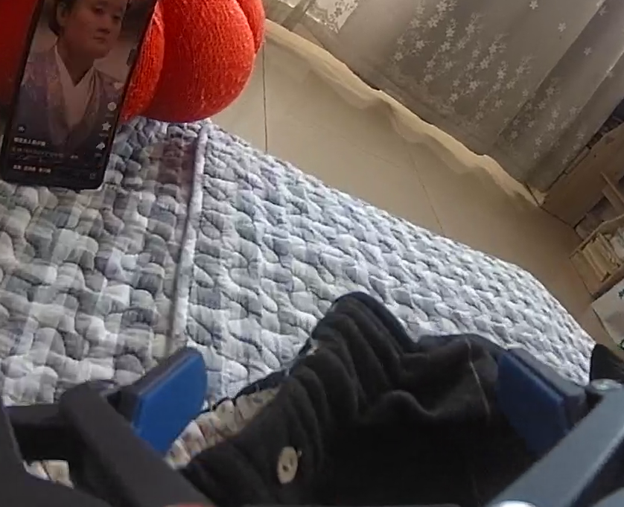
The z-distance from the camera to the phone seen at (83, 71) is 13 inches.
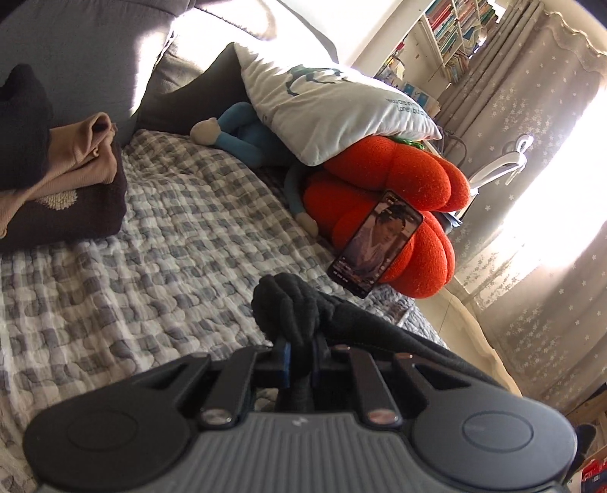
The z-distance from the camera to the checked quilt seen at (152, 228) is 12 inches.
